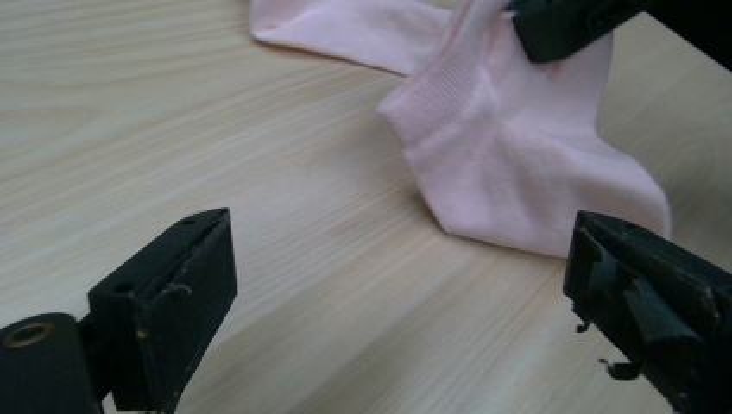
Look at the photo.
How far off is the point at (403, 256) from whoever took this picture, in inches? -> 5.8
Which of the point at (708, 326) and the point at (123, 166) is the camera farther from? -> point at (123, 166)
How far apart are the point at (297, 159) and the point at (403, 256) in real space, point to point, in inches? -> 2.3
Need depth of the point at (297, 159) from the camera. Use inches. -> 6.2
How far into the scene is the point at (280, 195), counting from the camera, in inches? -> 5.8
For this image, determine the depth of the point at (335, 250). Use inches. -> 5.5
